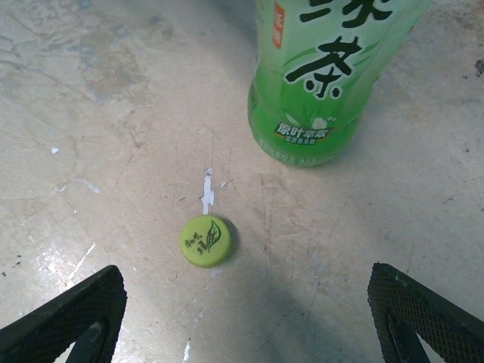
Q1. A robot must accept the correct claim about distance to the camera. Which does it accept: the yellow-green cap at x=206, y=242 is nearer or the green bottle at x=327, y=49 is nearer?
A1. The green bottle is nearer.

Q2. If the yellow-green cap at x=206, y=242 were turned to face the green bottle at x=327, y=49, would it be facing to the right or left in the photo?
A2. Right.

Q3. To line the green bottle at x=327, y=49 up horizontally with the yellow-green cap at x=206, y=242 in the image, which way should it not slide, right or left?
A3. Right.

